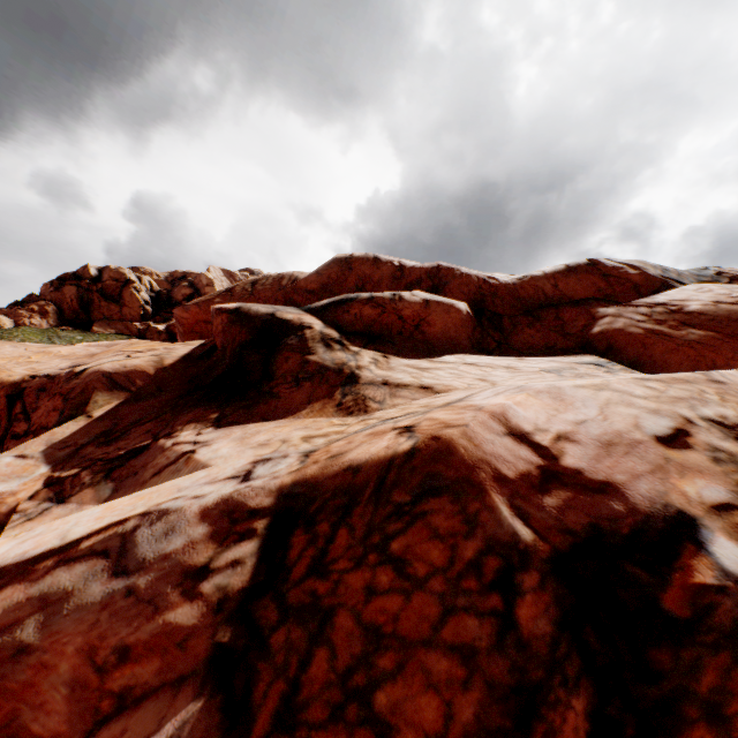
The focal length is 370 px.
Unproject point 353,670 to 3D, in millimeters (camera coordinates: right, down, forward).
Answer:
(-147, 2843, 3479)

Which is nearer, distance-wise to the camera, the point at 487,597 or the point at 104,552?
the point at 487,597

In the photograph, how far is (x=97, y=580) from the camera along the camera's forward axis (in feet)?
14.9

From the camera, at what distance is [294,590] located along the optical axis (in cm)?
430

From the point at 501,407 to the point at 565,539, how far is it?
213 cm

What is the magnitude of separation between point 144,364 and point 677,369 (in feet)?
64.8

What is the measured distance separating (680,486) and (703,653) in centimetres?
159

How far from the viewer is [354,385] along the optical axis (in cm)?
1072

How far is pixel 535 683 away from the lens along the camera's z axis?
308 centimetres

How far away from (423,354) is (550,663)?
1138cm

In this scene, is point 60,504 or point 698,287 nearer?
point 60,504

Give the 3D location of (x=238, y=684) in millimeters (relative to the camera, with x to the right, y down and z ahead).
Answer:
(-1355, 3265, 3820)

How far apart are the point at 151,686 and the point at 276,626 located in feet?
4.74

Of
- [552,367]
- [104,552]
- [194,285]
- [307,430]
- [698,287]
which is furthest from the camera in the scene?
[194,285]

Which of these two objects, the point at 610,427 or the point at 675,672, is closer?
the point at 675,672

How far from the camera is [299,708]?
11.6 ft

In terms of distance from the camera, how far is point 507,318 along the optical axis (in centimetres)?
1709

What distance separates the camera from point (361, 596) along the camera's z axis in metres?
3.83

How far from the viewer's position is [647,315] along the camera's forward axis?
1461 centimetres

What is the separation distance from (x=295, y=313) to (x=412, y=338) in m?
5.00

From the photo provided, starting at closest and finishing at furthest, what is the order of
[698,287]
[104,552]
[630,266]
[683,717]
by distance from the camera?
[683,717], [104,552], [698,287], [630,266]

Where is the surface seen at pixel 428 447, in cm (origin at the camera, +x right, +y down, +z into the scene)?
(77, 102, 477)

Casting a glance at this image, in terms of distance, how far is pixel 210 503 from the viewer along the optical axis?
5.49m
